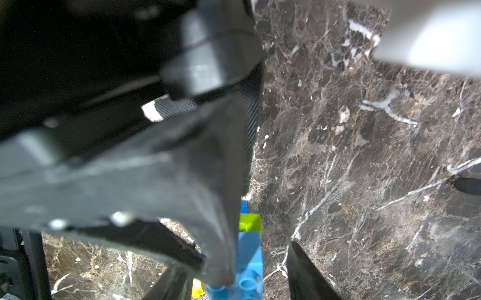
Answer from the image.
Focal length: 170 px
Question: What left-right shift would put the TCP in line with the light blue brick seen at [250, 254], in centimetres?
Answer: right by 0.6cm

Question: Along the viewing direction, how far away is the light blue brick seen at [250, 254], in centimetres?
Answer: roughly 8.8cm

